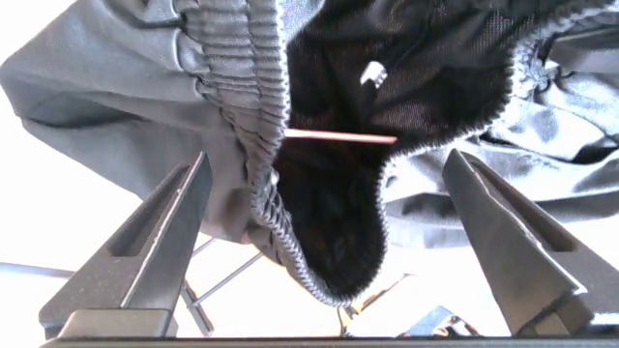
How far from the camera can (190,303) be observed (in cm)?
113.3

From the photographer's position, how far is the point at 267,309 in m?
1.096

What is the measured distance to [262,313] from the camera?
1094 millimetres

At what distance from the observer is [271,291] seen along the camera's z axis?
1120 mm

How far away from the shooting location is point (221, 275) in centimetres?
116.3

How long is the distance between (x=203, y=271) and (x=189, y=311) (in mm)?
145

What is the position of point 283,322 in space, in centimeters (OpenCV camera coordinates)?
(-8.1, 50.6, 107.5)

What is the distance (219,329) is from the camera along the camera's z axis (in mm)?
1090

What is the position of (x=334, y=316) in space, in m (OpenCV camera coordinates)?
(0.092, 0.488, 1.079)

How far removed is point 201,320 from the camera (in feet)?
3.624

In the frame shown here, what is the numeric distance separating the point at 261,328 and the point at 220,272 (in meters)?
0.252

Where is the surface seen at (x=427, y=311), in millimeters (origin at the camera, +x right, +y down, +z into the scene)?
(358, 411, 937)

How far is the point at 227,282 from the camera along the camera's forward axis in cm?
114.7

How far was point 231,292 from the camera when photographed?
113.3 centimetres
